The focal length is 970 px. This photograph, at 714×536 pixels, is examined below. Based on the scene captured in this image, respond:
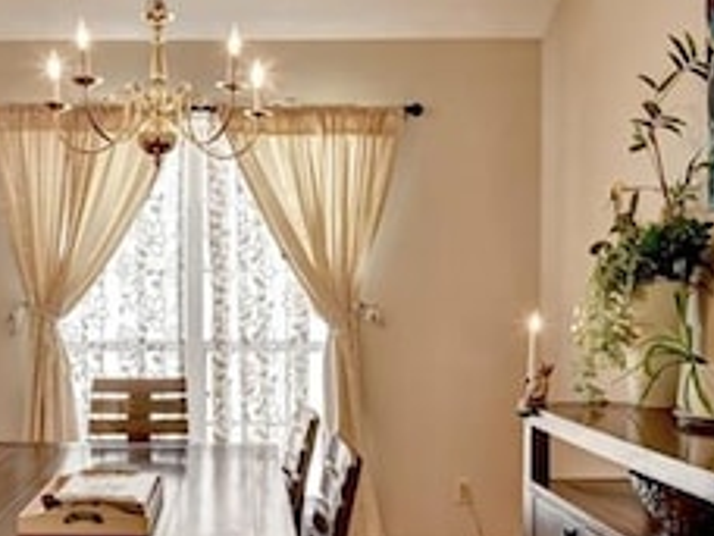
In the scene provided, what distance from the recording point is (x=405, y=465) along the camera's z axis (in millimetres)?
4792

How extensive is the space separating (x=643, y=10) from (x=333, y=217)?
166 centimetres

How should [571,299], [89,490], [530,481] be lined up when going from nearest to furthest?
[89,490] → [530,481] → [571,299]

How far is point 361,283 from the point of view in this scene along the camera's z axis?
475 centimetres

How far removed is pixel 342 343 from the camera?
467 centimetres

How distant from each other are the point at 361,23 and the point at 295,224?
1.00 meters

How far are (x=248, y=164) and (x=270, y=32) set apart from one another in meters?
0.64

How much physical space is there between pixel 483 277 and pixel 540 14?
127 centimetres

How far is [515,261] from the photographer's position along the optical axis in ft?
15.9

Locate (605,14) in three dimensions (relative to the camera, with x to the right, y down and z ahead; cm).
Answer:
(99, -102, 411)

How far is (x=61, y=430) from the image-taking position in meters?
4.49

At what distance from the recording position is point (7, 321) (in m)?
4.59

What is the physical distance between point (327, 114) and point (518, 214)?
1058mm

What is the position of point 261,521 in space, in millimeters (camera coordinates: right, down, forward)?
(-237, 621, 2324)

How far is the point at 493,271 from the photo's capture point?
4851mm

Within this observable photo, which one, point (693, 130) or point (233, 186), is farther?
point (233, 186)

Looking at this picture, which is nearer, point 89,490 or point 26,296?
point 89,490

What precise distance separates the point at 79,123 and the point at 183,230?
2.34ft

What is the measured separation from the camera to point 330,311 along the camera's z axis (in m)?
4.69

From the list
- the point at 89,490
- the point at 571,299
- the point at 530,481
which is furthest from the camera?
the point at 571,299

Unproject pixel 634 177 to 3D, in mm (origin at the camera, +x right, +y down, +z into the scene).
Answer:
(1036, -337, 3835)

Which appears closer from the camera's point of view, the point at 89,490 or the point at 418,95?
the point at 89,490

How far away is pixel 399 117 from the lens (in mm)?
4776
